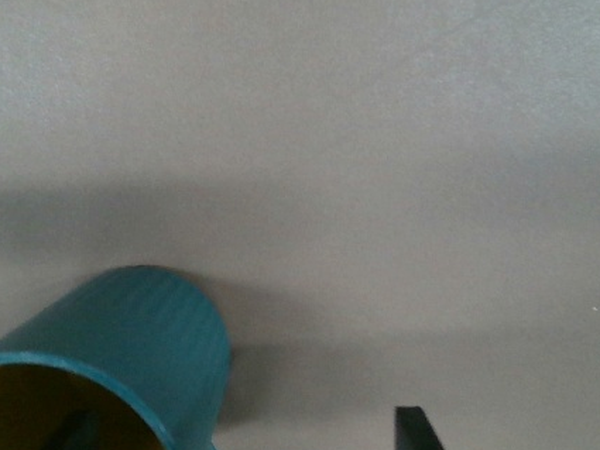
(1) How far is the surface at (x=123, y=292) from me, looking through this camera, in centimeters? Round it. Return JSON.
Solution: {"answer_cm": 19}
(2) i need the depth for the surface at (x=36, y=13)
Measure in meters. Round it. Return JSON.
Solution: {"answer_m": 0.21}
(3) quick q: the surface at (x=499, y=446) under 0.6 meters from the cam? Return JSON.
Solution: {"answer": true}
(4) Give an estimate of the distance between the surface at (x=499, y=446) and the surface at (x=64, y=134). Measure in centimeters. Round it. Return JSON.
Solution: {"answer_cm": 22}
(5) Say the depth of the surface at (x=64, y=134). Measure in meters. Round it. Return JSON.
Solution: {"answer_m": 0.22}
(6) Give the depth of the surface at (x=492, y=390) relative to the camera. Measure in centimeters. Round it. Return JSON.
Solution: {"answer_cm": 23}
